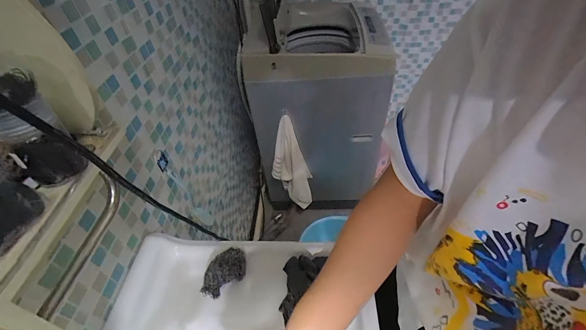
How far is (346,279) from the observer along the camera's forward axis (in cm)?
33.9

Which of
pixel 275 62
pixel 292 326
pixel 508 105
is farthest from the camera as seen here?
pixel 275 62

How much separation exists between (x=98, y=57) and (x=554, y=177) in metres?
0.65

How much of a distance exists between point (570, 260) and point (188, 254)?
590mm

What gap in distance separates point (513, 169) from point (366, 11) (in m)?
1.34

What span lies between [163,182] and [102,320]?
301 mm

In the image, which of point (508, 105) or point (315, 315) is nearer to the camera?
point (508, 105)

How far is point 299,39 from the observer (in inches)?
54.54

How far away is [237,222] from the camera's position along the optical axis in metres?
1.29

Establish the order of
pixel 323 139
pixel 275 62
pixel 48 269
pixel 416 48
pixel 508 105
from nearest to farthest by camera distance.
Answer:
pixel 508 105, pixel 48 269, pixel 275 62, pixel 323 139, pixel 416 48

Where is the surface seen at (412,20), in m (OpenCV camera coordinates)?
(0.579, -0.697, 1.368)

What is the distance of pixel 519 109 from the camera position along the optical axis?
19.9cm

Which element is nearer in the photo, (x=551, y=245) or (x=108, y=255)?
(x=551, y=245)

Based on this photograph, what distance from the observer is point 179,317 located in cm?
53.1

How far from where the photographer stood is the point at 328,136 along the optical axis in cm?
122.4

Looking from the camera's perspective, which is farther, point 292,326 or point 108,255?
point 108,255

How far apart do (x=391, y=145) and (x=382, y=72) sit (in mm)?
766

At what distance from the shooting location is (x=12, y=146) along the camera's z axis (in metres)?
0.29

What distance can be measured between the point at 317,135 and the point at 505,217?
0.99m

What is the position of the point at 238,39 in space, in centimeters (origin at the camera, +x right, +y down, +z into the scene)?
(-24.9, -57.3, 128.8)

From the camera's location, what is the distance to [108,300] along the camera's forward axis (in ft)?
1.63

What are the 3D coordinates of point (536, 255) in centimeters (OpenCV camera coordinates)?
(18.6, 6.9, 21.5)

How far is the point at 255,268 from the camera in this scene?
22.28 inches
